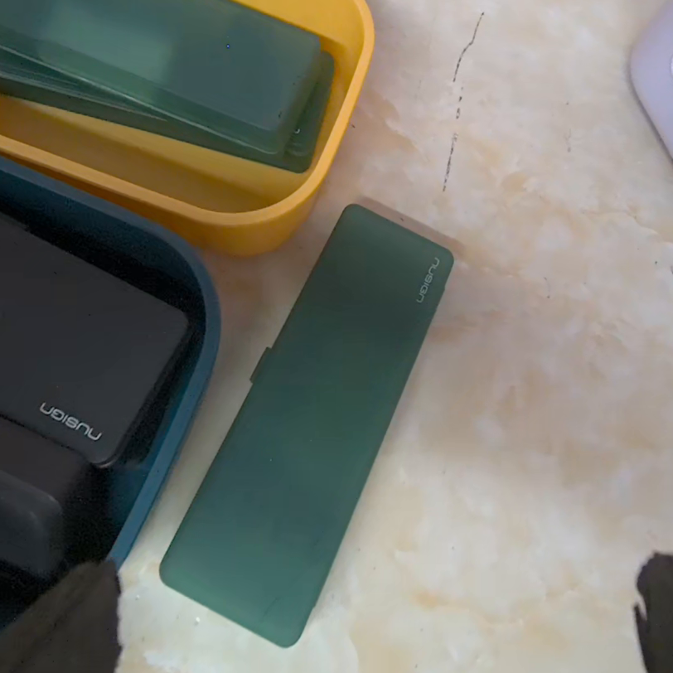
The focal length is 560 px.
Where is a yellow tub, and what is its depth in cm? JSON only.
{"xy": [244, 224], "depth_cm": 26.5}
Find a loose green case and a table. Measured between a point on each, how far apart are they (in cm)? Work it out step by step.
Loose green case: at (305, 420), depth ≈ 27.6 cm
Table: at (563, 448), depth ≈ 31.1 cm
Gap across the image ≈ 14.1 cm
Depth gap = 31.1 − 27.6 = 3.5 cm
Distance = √(gap across the image² + depth gap²) = √(14.1² + 3.5²) = 14.5 cm
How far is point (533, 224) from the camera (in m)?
0.358
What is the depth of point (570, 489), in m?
0.304
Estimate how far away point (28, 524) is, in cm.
22.2
